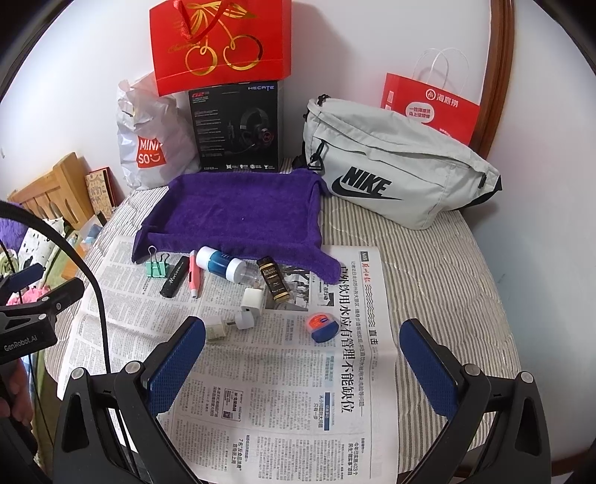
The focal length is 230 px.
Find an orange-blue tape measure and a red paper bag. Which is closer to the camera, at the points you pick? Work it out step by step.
Orange-blue tape measure: at (322, 326), depth ≈ 27.2 cm
Red paper bag: at (431, 104), depth ≈ 37.1 cm
Depths: 27.2 < 37.1
Closer: orange-blue tape measure
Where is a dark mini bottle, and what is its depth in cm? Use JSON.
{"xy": [273, 278], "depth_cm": 33.3}
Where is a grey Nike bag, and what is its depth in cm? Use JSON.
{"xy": [390, 175], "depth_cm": 37.7}
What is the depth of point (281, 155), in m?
0.566
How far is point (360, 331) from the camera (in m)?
0.289
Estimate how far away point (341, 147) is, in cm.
40.7
